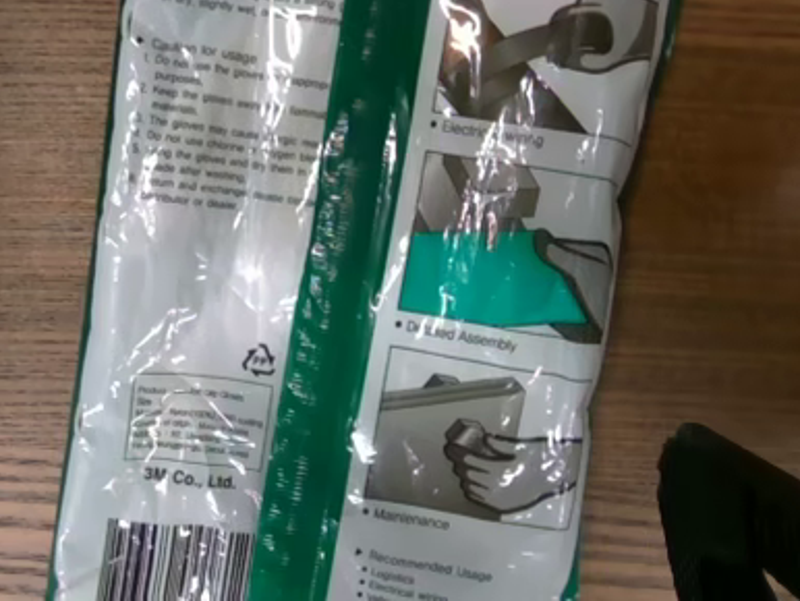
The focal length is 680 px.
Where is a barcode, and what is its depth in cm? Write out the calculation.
Location: (170, 562)
Opposite edges: (104, 560), (249, 560)
Span in pixels = 249 - 104 = 145 px
Physical span ≈ 3.6 cm
Distance from the camera = focal length · physical span / span in pixels = 680 · 3.6 / 145 = 16.9 cm
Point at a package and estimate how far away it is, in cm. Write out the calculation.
Location: (401, 11)
Opposite edges: (103, 192), (619, 255)
Span in pixels = √((619 - 103)² + (255 - 192)²) = 520 px
Physical span ≈ 12.3 cm
Distance from the camera = focal length · physical span / span in pixels = 680 · 12.3 / 520 = 16.1 cm
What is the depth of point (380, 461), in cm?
16.4
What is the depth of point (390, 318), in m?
0.162
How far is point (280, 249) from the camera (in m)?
0.161
